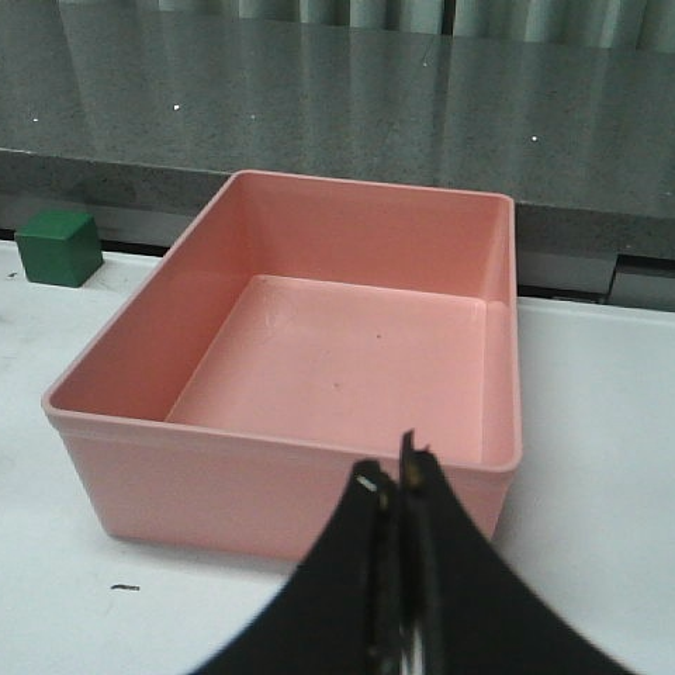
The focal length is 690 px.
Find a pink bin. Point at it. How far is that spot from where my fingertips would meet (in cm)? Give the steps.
Where the fingertips would meet: at (401, 511), depth ~ 11.7 cm
Pink bin: at (291, 456), depth ~ 33.4 cm
Ahead = object depth - fingertip depth = 33.4 - 11.7 = 21.7 cm
Right of the fingertips ~ -4.7 cm
Down from the fingertips ~ 3.3 cm
Straight-line distance = sqrt(ahead**2 + right**2 + down**2) = sqrt(21.7**2 + (-4.7)**2 + 3.3**2) = 22.4 cm
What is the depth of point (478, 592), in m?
0.07
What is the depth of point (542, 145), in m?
0.71
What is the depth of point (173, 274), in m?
0.47
